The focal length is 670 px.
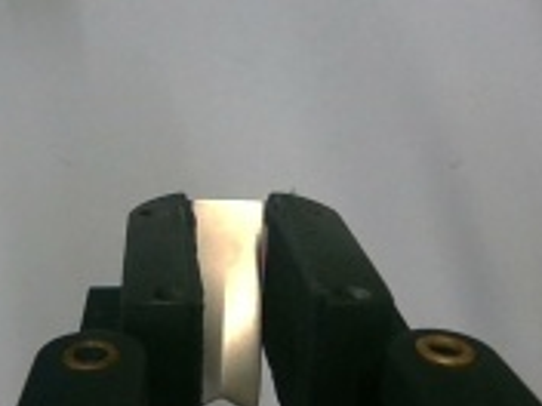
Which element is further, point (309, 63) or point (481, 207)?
point (309, 63)

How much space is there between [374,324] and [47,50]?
219 millimetres

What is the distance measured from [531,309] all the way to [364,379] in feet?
0.470

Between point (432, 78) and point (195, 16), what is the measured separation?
0.090 meters

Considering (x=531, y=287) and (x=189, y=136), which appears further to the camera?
(x=189, y=136)

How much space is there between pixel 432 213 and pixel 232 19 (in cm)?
10.3

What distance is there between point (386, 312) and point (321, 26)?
187mm

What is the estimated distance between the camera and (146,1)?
0.264m

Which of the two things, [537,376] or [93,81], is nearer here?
[537,376]

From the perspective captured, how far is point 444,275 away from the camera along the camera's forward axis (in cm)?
21.4

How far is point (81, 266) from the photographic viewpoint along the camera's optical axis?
0.226m

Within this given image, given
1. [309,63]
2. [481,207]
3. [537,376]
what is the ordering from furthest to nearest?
[309,63] > [481,207] > [537,376]

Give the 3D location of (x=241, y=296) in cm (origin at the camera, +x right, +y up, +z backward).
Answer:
(-0.4, -1.4, -9.6)

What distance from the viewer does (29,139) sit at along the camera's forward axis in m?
0.247

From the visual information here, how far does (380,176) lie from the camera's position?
0.748ft

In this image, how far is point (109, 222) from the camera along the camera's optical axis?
0.231m

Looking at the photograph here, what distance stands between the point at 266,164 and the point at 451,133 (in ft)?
0.199

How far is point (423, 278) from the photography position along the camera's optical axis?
21.5cm

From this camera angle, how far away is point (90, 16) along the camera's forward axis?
264mm

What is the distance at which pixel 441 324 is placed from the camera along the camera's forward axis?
0.209 meters

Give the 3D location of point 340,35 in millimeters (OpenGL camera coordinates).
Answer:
(24, 59, -250)

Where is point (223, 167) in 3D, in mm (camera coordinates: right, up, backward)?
(-17, 12, -234)

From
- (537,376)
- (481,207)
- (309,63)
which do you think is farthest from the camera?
(309,63)
